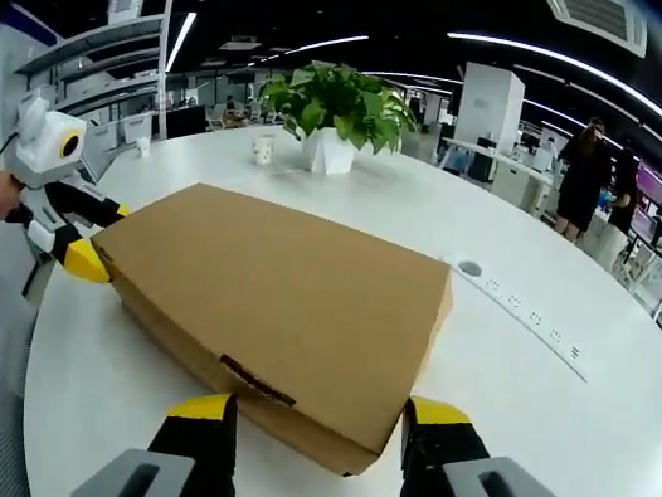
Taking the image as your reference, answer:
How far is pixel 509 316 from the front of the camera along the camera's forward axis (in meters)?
0.288

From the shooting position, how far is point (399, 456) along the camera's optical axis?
0.145 metres

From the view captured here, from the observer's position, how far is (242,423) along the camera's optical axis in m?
0.156

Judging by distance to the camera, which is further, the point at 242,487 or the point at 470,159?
the point at 470,159

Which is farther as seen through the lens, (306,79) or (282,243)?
(306,79)

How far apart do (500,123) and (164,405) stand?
5.768m

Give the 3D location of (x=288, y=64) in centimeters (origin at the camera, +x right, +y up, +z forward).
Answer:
(-103.2, 492.5, 578.1)

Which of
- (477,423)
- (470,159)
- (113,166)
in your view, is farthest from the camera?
(470,159)

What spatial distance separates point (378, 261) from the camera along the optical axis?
0.169 meters

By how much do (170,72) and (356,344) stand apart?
24.484 feet

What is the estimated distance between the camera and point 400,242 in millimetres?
411

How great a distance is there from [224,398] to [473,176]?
4623mm

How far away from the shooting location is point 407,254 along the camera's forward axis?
179mm

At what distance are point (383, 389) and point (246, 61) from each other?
7.570 meters

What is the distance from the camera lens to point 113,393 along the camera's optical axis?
0.144 m

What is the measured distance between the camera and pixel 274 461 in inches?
5.33

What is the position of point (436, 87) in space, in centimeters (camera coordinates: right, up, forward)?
(255.0, 394.5, 522.8)

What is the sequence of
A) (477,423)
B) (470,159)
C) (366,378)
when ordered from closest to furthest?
(366,378) < (477,423) < (470,159)

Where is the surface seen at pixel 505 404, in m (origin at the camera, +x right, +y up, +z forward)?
(0.169, -0.142, 0.180)

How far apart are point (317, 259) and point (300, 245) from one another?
0.061ft

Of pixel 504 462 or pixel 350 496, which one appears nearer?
pixel 504 462

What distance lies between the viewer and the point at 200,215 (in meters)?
0.204

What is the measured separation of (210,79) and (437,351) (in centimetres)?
740.8
